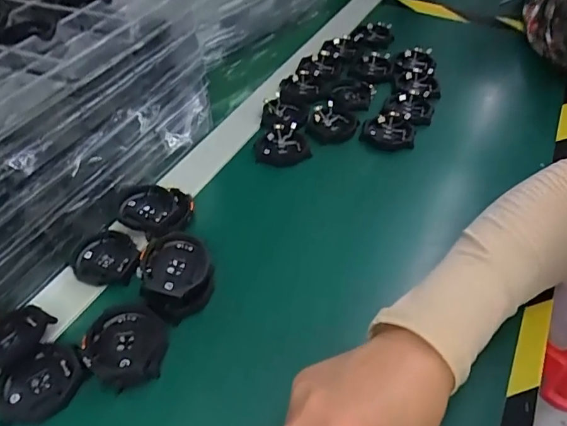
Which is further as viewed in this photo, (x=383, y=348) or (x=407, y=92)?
(x=407, y=92)

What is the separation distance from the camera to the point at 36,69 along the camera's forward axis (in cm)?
35.6

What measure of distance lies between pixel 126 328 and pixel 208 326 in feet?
0.830

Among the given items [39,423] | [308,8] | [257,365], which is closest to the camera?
[39,423]

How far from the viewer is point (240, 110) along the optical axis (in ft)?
1.636

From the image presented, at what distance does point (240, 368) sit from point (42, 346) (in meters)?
0.303

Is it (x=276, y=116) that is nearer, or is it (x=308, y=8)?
(x=276, y=116)

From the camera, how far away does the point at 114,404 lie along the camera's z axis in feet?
0.978

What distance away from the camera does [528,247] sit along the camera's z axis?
28.7cm

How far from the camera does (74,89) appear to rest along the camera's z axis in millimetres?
338

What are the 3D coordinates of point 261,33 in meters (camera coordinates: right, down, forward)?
(-0.034, -0.276, 0.714)

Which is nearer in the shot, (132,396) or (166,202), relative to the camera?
(132,396)

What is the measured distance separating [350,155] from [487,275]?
0.716 feet

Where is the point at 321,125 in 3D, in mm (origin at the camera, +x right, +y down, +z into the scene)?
(41, -94, 499)

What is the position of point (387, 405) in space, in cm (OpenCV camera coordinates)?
(5.0, 9.3, 22.4)

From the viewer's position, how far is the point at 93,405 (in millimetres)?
293

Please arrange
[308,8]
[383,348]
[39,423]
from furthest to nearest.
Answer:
[308,8] > [39,423] > [383,348]

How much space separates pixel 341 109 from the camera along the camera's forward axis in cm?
51.9

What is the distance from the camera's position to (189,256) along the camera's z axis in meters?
0.348

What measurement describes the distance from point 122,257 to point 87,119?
0.112 metres

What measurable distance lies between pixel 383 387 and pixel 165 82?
1.068ft

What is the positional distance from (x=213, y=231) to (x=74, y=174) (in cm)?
18.6

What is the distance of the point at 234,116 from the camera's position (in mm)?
503
